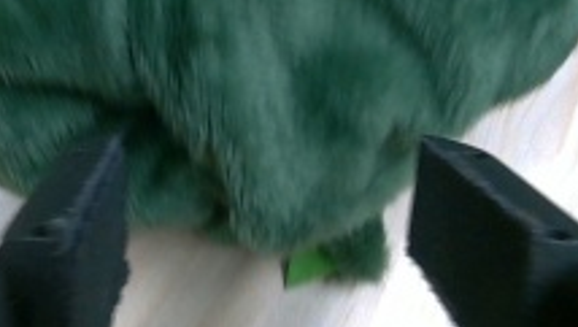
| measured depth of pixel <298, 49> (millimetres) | 122 |
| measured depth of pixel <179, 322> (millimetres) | 153 |
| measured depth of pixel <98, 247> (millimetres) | 80 |
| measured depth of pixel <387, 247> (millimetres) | 171 |
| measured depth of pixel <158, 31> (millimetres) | 114 |
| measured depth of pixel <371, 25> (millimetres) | 124 |
